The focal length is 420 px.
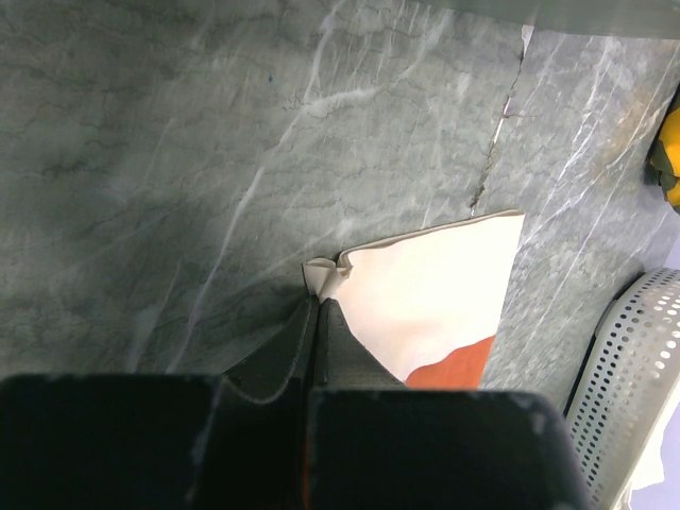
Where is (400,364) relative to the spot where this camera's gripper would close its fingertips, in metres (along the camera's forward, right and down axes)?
(0.053, 0.036, 0.035)

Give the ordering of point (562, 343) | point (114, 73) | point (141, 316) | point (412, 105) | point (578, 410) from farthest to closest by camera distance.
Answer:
point (578, 410), point (562, 343), point (412, 105), point (141, 316), point (114, 73)

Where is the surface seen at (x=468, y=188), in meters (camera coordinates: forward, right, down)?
(0.193, 0.060, -0.032)

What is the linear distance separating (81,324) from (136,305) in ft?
0.044

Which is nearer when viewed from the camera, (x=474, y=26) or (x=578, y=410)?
(x=474, y=26)

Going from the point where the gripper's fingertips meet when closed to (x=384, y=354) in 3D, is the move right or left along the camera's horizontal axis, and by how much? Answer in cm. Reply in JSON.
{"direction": "right", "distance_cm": 2.7}

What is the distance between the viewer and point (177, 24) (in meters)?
0.093

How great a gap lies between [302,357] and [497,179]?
0.158 meters

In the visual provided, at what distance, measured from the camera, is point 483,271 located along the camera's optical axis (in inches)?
9.01

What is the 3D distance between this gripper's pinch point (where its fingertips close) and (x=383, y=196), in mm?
48

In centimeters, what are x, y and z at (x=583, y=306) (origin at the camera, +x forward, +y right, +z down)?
(40.1, 23.9, 4.7)

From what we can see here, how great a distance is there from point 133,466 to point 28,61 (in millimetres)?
85

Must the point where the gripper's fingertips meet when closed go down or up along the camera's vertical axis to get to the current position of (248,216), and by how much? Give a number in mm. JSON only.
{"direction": "up", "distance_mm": 30}

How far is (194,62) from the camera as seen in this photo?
9.8 centimetres

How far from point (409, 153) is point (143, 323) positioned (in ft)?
0.357

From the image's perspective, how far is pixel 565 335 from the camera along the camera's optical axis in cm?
39.6

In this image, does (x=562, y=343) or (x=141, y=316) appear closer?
(x=141, y=316)

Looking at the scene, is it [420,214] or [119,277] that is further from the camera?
[420,214]

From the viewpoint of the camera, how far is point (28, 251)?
90mm

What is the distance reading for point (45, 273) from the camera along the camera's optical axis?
94 mm

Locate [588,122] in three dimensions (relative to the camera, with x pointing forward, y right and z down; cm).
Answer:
(25.4, 15.4, -8.3)

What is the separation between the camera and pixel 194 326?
12.5 centimetres

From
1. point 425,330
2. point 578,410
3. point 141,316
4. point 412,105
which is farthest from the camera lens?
point 578,410

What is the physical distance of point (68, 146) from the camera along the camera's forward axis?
0.088 metres

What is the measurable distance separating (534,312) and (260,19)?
0.291 metres

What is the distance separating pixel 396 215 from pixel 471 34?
2.91 inches

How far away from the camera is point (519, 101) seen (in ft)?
0.640
